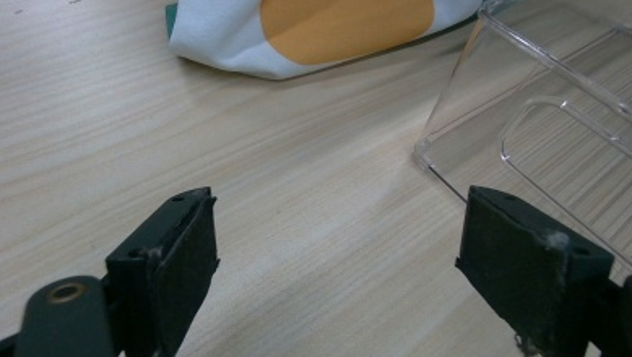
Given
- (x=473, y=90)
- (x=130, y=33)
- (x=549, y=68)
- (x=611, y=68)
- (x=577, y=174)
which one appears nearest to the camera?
(x=549, y=68)

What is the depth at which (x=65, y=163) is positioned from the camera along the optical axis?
0.522ft

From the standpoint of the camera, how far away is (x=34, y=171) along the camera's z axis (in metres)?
0.154

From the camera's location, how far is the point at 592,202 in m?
0.184

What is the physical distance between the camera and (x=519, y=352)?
13.5 cm

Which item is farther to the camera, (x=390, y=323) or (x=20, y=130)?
(x=20, y=130)

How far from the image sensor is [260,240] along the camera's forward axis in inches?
5.87

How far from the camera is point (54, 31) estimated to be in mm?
213

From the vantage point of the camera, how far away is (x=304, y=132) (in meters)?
0.189

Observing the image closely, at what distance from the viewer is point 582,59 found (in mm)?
266

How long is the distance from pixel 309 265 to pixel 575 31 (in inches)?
11.94

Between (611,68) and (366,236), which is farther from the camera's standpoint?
(611,68)

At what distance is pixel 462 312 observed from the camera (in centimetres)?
14.2

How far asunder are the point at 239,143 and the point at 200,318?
86 mm

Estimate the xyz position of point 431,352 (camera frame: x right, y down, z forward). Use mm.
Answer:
(43, 65, 131)

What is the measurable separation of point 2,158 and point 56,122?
0.090 feet

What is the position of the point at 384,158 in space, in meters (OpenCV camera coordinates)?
(0.036, -0.011, 0.186)

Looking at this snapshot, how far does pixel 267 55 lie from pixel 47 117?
0.116 m

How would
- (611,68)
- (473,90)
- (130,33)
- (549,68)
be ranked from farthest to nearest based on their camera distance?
(611,68), (130,33), (473,90), (549,68)

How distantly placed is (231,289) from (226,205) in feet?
0.127

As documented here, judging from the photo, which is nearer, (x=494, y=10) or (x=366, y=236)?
(x=494, y=10)

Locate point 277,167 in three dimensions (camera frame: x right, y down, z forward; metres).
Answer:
(-0.019, -0.005, 0.173)

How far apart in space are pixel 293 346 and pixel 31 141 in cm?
15.2
